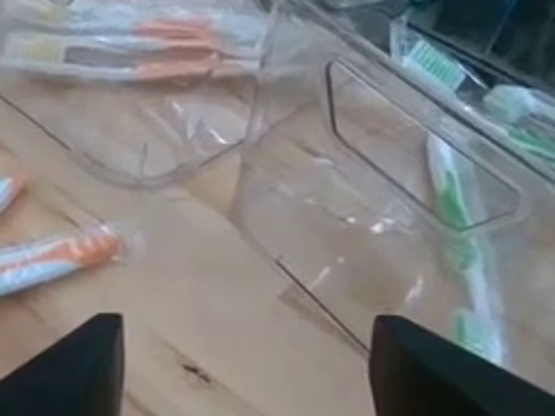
Q: i need the depth for the surface at column 178, row 275
A rough figure will do.
A: 27cm
Q: Judging by depth only, is the surface at column 11, row 170 nearer to the viewer than the surface at column 148, row 1?
A: yep
Q: What distance is the surface at column 472, row 50 from the camera at? A rough figure will do.
A: 46cm
Q: How far away does the surface at column 476, row 149 sit from the point where this was shot? A rough figure will do.
A: 21cm
Q: How far from the camera would you say the surface at column 290, row 187 is? A rough figure will do.
A: 28cm
